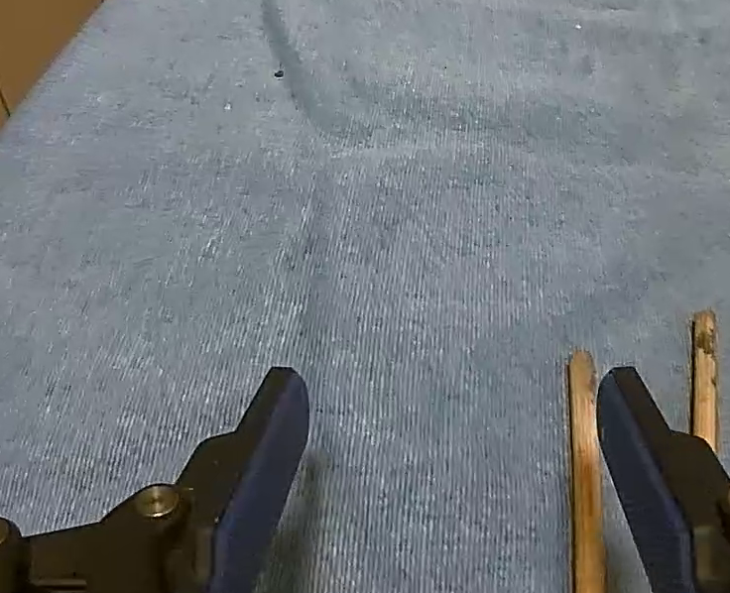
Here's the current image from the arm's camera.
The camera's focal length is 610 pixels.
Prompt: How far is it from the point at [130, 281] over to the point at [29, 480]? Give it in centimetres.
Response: ~6.7 cm

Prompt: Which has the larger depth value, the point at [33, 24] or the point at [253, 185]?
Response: the point at [33, 24]

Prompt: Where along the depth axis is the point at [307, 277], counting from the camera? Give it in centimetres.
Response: ~17.8 cm

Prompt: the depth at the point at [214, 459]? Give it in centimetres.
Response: ~9.3 cm

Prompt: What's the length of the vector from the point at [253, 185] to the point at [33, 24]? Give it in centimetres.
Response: ~106.3 cm

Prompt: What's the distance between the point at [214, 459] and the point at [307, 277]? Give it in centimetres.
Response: ~9.1 cm

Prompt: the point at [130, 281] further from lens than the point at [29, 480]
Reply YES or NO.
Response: YES

